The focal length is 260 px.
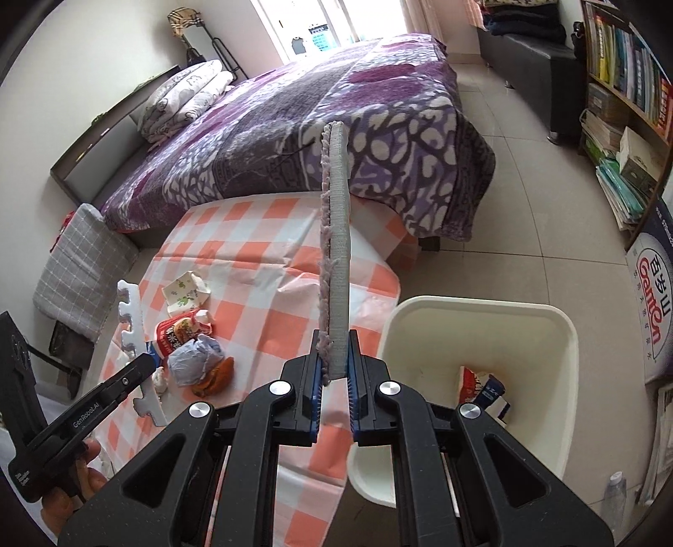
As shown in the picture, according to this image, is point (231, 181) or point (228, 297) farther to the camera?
point (231, 181)

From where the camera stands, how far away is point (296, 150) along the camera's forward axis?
0.447 meters

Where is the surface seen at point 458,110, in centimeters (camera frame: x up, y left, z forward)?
(29.7, -22.0, 36.0)

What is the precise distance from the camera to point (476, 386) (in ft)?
1.200

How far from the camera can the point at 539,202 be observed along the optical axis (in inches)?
22.21

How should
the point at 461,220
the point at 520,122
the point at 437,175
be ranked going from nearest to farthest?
the point at 437,175, the point at 461,220, the point at 520,122

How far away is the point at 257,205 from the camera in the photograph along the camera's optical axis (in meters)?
0.485

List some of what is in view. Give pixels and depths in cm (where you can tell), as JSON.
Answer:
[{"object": "red packet", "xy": [471, 385], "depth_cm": 36.9}, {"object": "white bin", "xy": [564, 362]}]

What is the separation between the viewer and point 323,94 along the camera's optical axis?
0.522 meters

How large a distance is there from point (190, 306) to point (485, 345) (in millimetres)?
446

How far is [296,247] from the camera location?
14.86 inches

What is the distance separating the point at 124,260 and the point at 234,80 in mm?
2105

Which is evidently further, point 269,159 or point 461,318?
point 269,159

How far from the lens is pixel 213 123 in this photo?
0.858 metres

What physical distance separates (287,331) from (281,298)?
0.044 m

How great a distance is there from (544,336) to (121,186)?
2044 mm

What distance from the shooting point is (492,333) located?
0.904 ft

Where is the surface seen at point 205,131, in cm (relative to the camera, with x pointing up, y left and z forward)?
(55.2, 50.5, 79.9)
